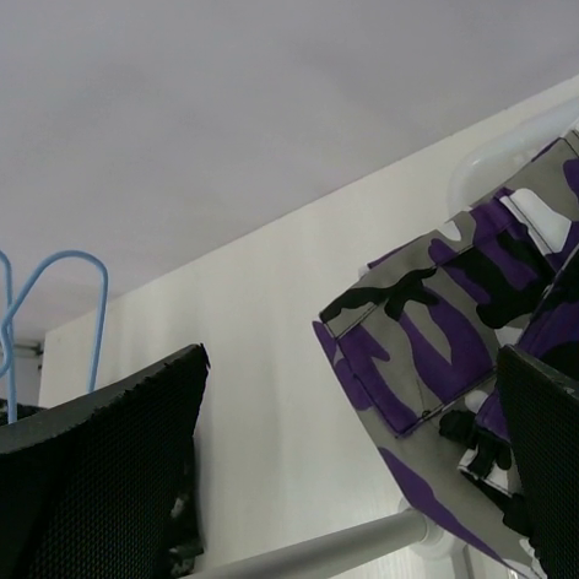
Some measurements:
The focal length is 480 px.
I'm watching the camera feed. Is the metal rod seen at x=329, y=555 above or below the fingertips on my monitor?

In the image, the metal rod seen at x=329, y=555 is below the fingertips.

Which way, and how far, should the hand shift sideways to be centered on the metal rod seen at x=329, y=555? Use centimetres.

From here, 1.5 cm left.

